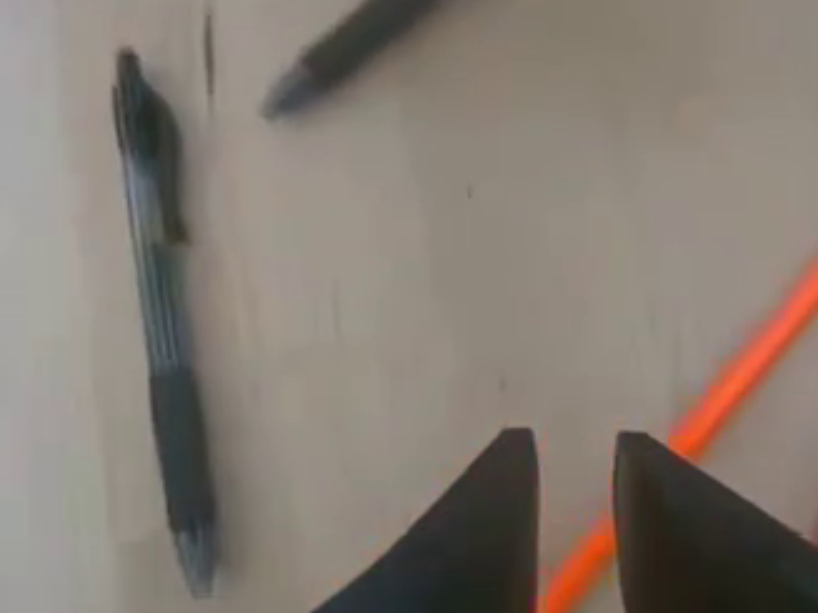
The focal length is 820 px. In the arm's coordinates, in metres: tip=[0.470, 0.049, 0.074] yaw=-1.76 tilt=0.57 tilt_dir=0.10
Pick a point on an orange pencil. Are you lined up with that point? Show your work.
Orange pencil: at (749, 366)
Going straight down, the gripper lands at: (612, 487)
Offset right in the image ≈ 0.030 m
Offset up in the image ≈ 0.026 m
Image right, in the arm's axes = (cos(yaw), sin(yaw)) = (cos(-1.76), sin(-1.76)) = (-0.188, -0.982)
Image up, in the arm's axes = (-sin(yaw), cos(yaw)) = (0.982, -0.188)
Move = offset right × image right + offset up × image up = 0.030 × (-0.188, -0.982) + 0.026 × (0.982, -0.188) = (0.020, -0.034) m
Goal = tip + move = (0.470, 0.049) + (0.020, -0.034) = (0.490, 0.015) m
Distance to move = √(0.020² + (-0.034)²) = 0.039 m
Lined up (within 0.02 m)? 0.039 ≥ 0.02, so no
